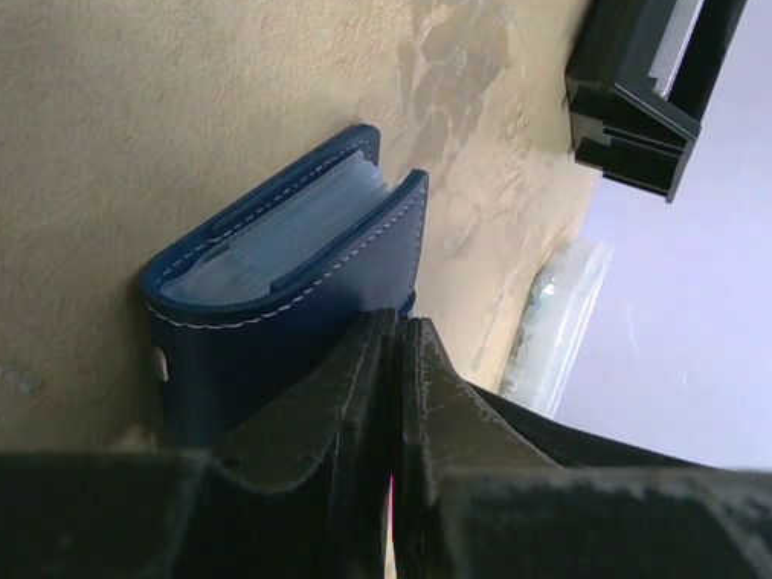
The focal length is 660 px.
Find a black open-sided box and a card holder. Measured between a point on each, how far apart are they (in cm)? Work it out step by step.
Black open-sided box: pixel (636, 129), depth ≈ 38.0 cm
Card holder: pixel (237, 350), depth ≈ 11.2 cm
Offset in the image plane ≈ 17.0 cm
Depth offset = 38.0 − 11.2 = 26.8 cm
Straight-line distance = √(offset in the image plane² + depth offset²) = √(17.0² + 26.8²) = 31.7 cm
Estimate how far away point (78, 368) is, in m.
0.10
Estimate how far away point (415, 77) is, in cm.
18.6
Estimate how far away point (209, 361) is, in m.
0.11
